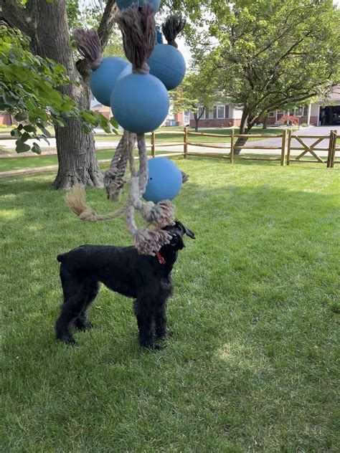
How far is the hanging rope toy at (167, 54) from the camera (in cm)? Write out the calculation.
Edges: (168, 17), (169, 90)
Physical size ≈ 31.8 cm
Apparent size = sqrt((169 - 168)^2 + (90 - 17)^2) = 73 px
Focal length ≈ 350 px
Distance from the camera = focal length * physical size / apparent size = 350 * 31.8 / 73 = 152.5 cm
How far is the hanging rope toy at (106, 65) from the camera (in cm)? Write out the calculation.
Edges: (74, 31), (123, 77)
Physical size ≈ 28.3 cm
Apparent size = sqrt((123 - 74)^2 + (77 - 31)^2) = 67 px
Distance from the camera = focal length * physical size / apparent size = 350 * 28.3 / 67 = 147.8 cm
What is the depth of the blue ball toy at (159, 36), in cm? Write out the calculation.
Edges: (158, 26), (159, 44)
Physical size ≈ 7.7 cm
Apparent size = sqrt((159 - 158)^2 + (44 - 26)^2) = 18 px
Distance from the camera = focal length * physical size / apparent size = 350 * 7.7 / 18 = 149.7 cm
